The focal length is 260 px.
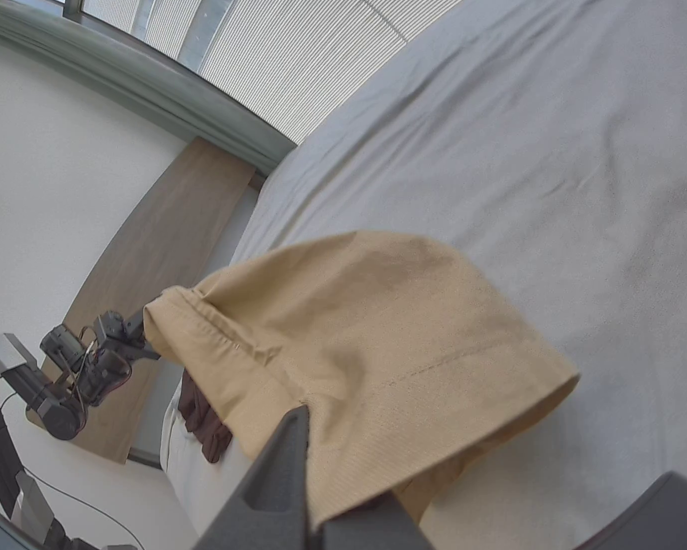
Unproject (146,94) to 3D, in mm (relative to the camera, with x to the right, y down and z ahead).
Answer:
(-960, -919, 905)

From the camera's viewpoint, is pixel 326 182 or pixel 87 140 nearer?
pixel 326 182

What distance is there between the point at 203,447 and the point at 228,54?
1.51 metres

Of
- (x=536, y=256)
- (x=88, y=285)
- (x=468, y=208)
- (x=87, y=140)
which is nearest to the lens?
(x=536, y=256)

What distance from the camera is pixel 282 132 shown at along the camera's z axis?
127.8 centimetres

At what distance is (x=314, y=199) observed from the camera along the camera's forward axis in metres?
0.60

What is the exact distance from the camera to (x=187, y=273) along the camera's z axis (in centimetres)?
95.2

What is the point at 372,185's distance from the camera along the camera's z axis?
1.416ft

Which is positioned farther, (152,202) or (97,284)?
(152,202)

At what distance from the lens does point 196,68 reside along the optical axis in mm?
975

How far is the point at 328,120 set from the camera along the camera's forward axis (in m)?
1.00

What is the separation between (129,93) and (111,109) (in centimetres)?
15.6

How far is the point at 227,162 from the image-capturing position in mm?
1256

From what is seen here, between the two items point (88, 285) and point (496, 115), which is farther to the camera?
point (88, 285)

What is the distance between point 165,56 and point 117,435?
5.632ft

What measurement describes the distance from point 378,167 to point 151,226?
977 millimetres

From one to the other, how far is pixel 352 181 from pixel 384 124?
158 mm

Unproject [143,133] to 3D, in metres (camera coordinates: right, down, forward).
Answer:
(-1.048, -0.764, 1.031)

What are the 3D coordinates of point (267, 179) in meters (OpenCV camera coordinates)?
(-0.402, -0.518, 1.317)

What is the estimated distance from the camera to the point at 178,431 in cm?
58.8

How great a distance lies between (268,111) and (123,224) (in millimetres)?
901

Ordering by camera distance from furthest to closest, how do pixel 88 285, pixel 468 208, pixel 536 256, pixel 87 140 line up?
pixel 87 140, pixel 88 285, pixel 468 208, pixel 536 256

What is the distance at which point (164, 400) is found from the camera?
756mm
